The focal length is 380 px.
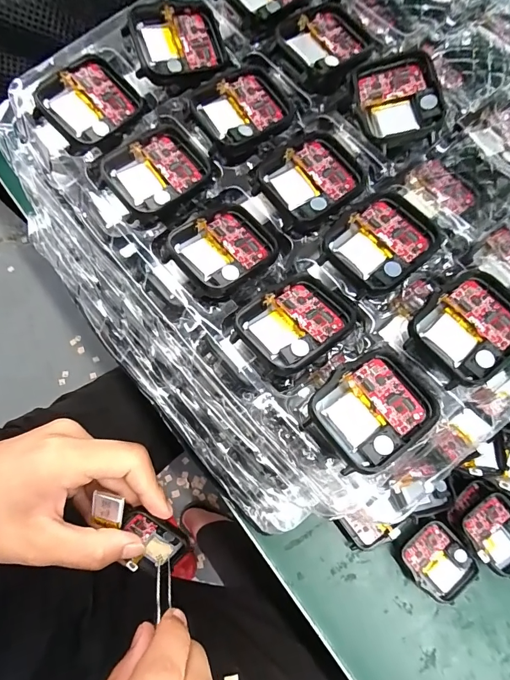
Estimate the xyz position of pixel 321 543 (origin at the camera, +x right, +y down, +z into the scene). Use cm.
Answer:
(4.3, 13.7, 24.3)

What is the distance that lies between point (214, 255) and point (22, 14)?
10.48 inches

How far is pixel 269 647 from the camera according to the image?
1.327ft

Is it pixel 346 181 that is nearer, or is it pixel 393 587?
pixel 346 181

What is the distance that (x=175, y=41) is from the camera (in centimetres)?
21.3

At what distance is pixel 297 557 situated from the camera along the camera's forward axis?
0.788 feet

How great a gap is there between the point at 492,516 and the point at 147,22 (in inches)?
13.27

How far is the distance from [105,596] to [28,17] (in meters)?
0.449

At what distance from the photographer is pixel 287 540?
9.54 inches

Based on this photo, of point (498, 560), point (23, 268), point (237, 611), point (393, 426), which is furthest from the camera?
point (23, 268)

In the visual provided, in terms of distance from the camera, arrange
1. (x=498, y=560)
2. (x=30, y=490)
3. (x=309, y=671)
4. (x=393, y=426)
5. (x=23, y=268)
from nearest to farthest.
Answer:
(x=393, y=426) → (x=30, y=490) → (x=498, y=560) → (x=309, y=671) → (x=23, y=268)

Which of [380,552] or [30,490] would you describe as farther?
[380,552]

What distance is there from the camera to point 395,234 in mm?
179

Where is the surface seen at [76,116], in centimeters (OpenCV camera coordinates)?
(-8.7, -10.4, 19.4)

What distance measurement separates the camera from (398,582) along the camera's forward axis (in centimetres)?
23.8

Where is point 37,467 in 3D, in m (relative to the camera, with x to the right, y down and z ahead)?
(-0.112, 0.066, 0.183)

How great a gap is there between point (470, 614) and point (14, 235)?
4.174ft

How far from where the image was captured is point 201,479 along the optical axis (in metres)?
0.911

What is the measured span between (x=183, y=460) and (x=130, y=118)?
0.839 m

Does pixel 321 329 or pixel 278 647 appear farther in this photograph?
pixel 278 647

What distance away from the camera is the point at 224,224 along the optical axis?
18.5 centimetres

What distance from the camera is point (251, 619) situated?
16.81 inches

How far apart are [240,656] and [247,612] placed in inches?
1.93
